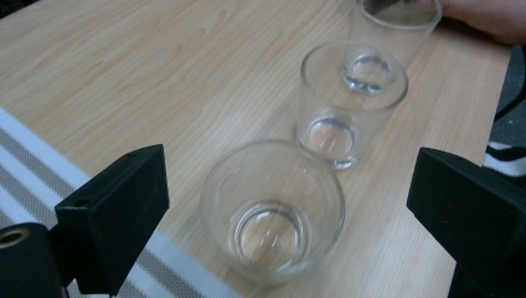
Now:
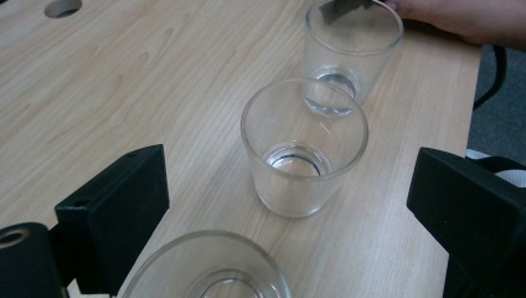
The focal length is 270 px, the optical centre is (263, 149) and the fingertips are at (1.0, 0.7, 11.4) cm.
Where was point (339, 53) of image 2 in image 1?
[382, 27]
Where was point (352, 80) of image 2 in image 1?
[387, 61]
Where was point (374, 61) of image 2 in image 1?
[412, 39]
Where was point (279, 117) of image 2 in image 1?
[321, 89]
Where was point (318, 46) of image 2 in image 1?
[364, 22]
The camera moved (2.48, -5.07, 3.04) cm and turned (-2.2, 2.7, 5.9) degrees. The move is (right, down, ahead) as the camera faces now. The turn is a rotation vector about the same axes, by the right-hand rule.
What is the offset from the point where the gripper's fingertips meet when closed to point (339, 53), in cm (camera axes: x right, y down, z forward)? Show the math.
Match in image 1: (382, 27)
Lens distortion: small
Without the rotation = (382, 27) rotated by (2.2, -2.7, -5.9) degrees = (356, 6)
Parallax in y = 6 - 53 = -47 px
Pixels from centre = 6 - 149 = -143 px
Depth = (focal length * move down - pixels from centre * move ahead) / parallax = (270 * (-5.07) - (-143) * 3.04) / (-47) = (-1368.9 - (-434.72)) / (-47) = -934.18 / (-47) = 19.9 cm
Right of the camera = (x - centre x) * depth / focal length = (339 - 263) * 19.9 / 270 = 5.6 cm
Down from the camera = (y - centre y) * depth / focal length = (53 - 149) * 19.9 / 270 = -7.1 cm
Offset = (right, down, depth) - fingertips = (5.6, -7.1, 19.9) - (1.0, 0.7, 11.4) = (4.6, -7.8, 8.5) cm
Between the fingers? no
